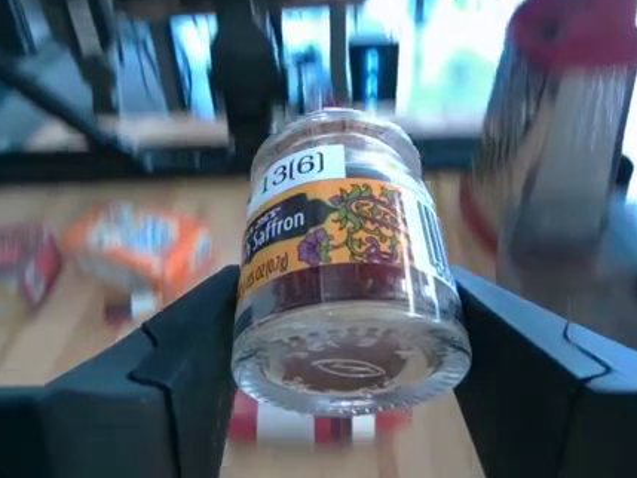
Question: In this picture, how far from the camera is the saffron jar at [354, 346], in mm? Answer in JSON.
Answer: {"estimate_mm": 75}

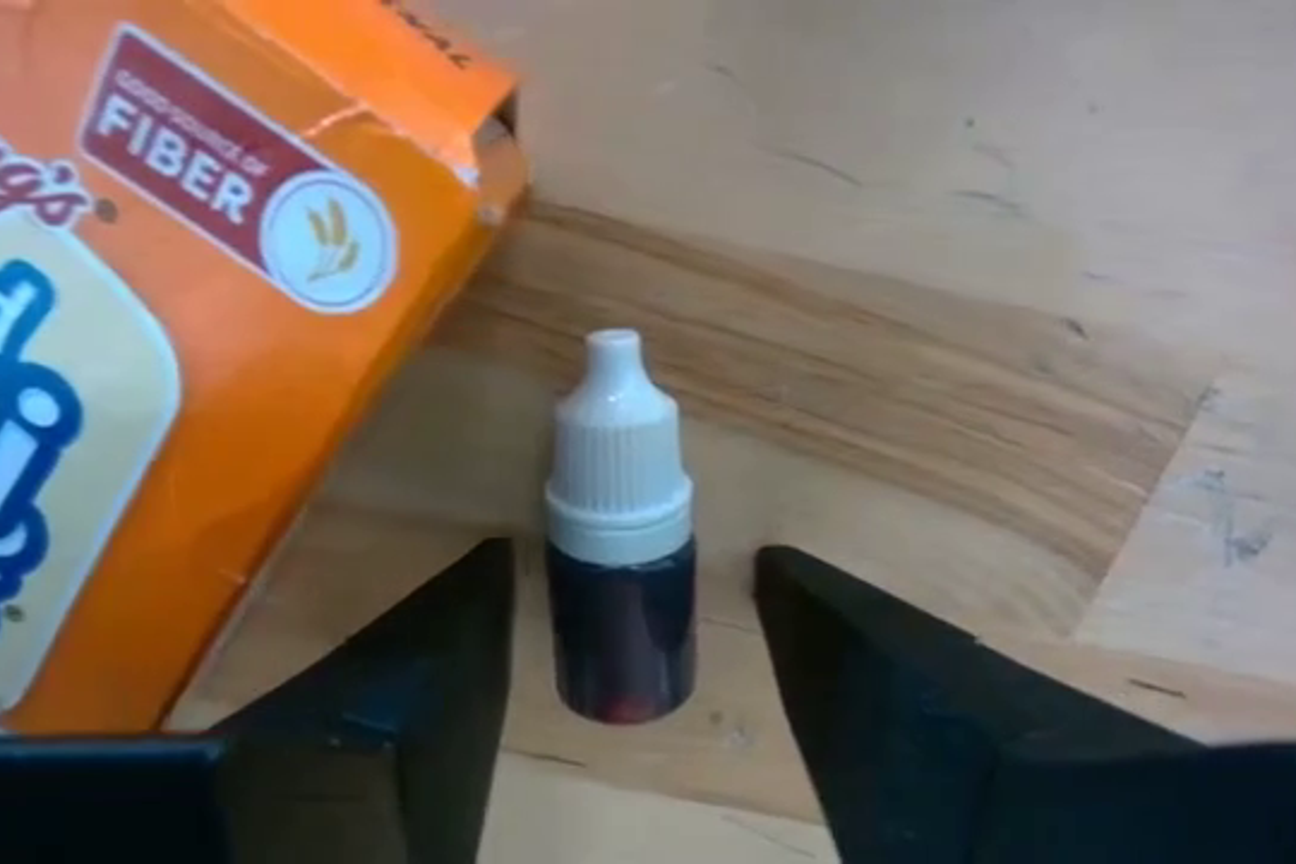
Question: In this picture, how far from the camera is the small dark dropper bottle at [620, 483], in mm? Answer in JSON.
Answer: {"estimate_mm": 84}

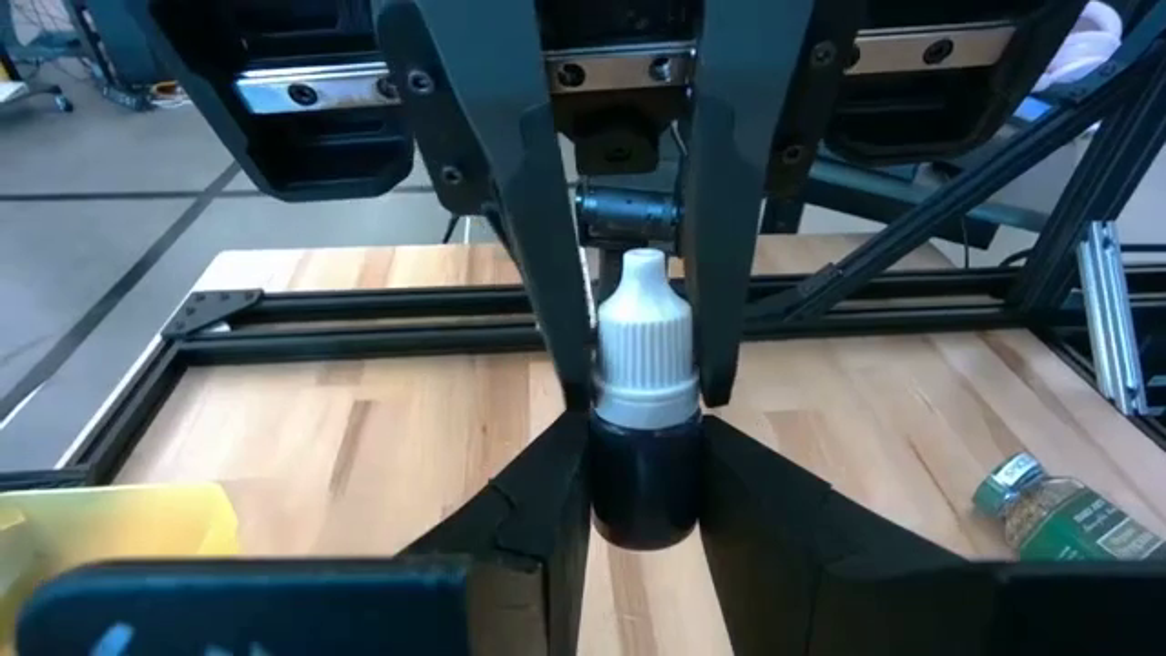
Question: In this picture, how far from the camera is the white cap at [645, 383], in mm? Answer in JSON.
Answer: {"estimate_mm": 85}

